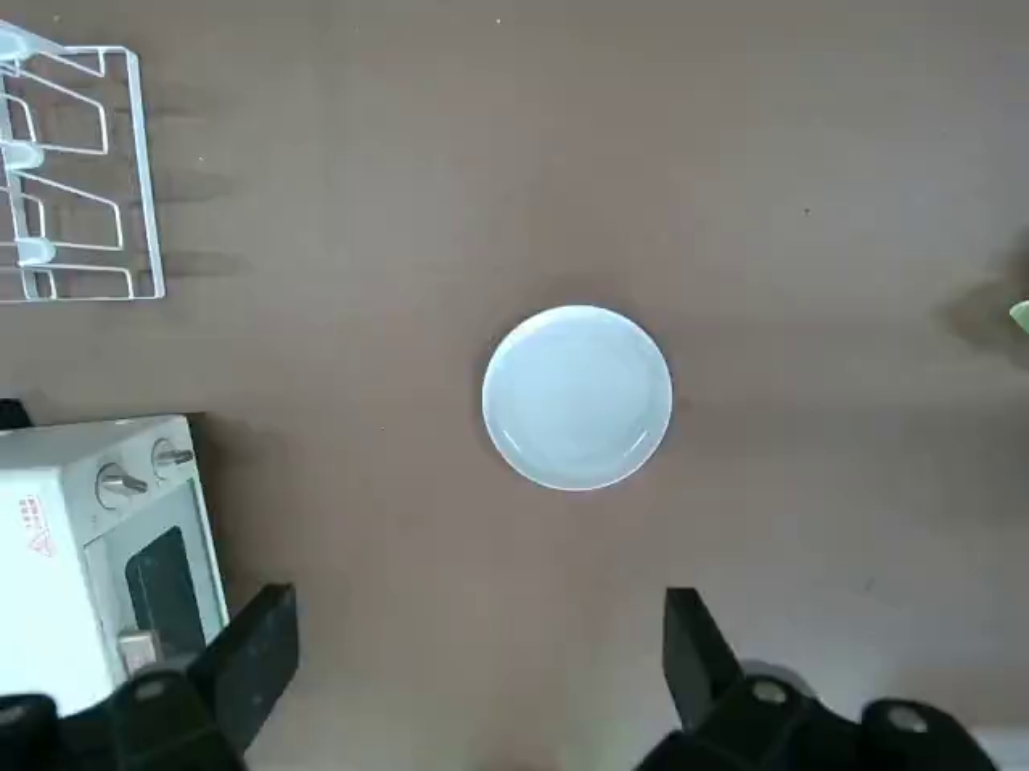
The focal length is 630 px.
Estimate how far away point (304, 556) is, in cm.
67.6
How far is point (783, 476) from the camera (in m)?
0.644
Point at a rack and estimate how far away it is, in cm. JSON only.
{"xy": [113, 264], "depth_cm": 61.7}
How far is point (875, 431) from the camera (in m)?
0.631
